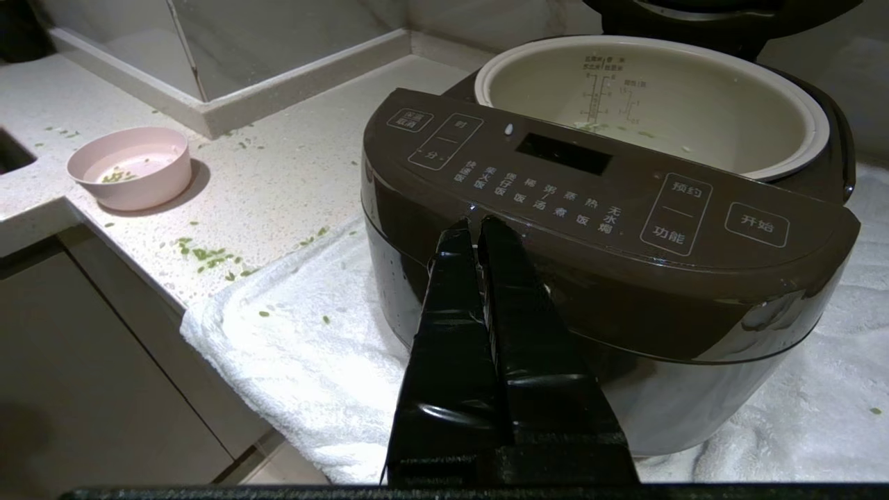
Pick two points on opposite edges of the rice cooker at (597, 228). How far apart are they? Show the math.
Actual size ≈ 20.9 cm
Endpoints: (367, 228), (858, 228)
Apparent size = 858 − 367 = 491 px
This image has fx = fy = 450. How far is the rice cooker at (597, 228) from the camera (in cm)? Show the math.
Depth = focal length × actual size ÷ apparent size = 450 × 20.9 ÷ 491 = 19.2 cm
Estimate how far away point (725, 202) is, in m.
0.182
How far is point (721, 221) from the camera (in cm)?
17.6
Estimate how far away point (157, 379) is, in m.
0.758
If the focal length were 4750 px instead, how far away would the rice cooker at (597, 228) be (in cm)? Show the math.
Depth = focal length × actual size ÷ apparent size = 4750 × 20.9 ÷ 491 = 202.2 cm
